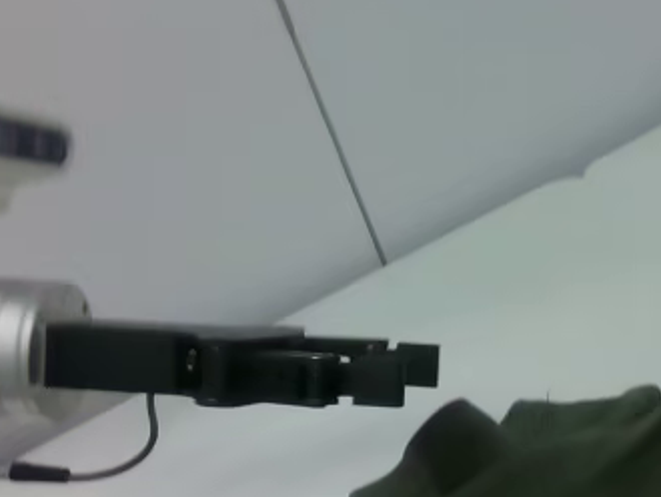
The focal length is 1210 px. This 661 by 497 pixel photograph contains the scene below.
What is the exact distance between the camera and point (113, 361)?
18.79 inches

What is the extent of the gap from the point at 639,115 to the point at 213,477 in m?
0.460

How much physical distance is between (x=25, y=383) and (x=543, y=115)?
0.546 m

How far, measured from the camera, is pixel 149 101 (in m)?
0.830

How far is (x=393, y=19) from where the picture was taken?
865 mm

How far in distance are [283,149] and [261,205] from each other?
43 millimetres

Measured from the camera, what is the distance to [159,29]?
821 millimetres

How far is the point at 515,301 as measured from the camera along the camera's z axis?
0.746 m

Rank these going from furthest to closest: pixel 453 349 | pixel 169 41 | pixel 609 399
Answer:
1. pixel 169 41
2. pixel 453 349
3. pixel 609 399

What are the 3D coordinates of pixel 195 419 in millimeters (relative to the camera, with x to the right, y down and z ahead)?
(-85, 108, 780)

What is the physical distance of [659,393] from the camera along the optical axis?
1.898 feet

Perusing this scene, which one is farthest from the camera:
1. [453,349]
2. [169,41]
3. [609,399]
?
[169,41]

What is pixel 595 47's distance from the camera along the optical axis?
3.005 feet

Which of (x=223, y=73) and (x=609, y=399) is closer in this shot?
(x=609, y=399)

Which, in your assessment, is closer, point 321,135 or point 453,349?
point 453,349

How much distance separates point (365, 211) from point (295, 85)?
0.355ft

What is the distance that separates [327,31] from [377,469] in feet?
1.148

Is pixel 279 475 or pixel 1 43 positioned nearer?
pixel 279 475

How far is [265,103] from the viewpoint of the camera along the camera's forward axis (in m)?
0.854

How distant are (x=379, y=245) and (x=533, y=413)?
316 mm

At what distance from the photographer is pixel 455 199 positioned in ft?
3.000

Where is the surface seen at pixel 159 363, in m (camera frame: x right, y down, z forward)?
(-0.065, 0.044, 0.476)

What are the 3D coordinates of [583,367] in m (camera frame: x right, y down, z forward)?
(0.134, 0.064, 0.636)
